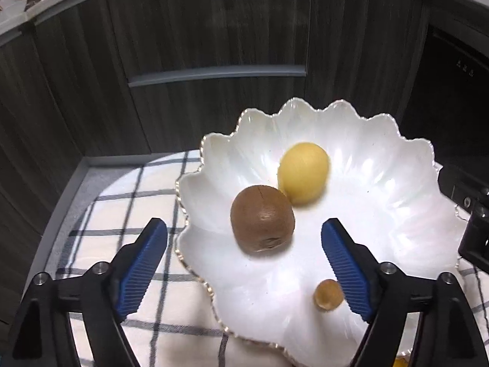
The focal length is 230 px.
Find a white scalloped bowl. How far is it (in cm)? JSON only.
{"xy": [379, 216], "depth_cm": 23.0}
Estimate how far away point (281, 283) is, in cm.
18.8
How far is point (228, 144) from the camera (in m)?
0.255
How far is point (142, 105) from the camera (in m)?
0.762
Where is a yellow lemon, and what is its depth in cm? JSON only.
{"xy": [304, 172], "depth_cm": 21.6}
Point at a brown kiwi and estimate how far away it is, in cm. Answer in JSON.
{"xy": [262, 225], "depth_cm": 18.5}
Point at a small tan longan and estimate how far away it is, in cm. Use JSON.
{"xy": [328, 294], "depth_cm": 15.7}
